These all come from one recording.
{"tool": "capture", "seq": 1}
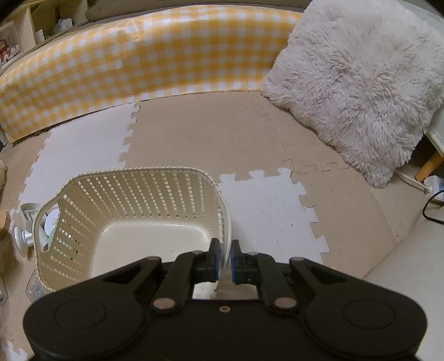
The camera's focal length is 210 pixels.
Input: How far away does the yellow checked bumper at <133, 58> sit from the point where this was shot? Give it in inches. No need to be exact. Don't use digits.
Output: fourteen inches
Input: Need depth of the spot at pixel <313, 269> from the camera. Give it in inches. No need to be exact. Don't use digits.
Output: three inches
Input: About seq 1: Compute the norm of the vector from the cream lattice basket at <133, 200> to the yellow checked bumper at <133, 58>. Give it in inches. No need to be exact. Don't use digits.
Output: thirteen inches
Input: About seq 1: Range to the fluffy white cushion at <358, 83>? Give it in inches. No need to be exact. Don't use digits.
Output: ten inches
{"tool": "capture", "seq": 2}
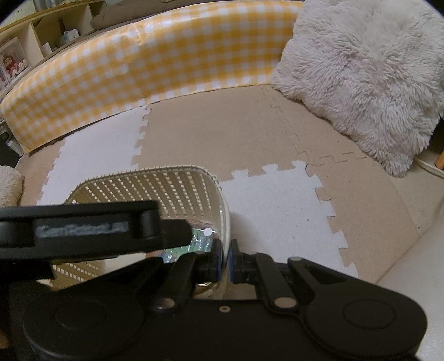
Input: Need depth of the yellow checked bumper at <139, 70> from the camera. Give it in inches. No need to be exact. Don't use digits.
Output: fifteen inches
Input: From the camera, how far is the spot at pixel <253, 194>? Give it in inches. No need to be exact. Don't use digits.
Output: eleven inches
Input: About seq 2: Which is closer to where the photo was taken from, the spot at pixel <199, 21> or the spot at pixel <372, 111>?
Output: the spot at pixel <372, 111>
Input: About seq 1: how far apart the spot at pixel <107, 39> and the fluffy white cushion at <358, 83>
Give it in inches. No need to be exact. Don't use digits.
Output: nineteen inches
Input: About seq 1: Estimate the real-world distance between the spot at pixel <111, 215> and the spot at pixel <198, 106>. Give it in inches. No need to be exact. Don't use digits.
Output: twelve inches
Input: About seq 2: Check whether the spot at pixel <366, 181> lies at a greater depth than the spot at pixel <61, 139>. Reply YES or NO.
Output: NO
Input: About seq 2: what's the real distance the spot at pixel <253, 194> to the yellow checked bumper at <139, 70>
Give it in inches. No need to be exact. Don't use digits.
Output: fifteen inches
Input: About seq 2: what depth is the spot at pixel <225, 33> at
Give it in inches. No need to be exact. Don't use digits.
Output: thirteen inches
